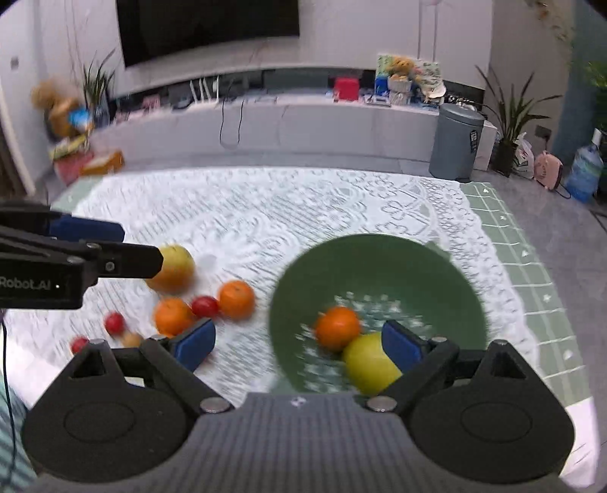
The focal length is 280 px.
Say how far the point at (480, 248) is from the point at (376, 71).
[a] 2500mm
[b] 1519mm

[b]

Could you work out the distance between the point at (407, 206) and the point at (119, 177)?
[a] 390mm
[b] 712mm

[b]

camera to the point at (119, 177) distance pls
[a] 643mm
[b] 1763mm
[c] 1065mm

[a]

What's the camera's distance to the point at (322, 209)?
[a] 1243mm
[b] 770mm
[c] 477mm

[c]

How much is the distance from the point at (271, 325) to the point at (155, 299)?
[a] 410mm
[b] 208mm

[b]

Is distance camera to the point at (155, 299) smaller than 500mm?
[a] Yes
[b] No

[a]

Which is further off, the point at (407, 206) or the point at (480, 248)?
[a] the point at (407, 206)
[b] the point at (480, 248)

[a]

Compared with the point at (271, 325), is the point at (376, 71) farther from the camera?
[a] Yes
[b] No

[a]

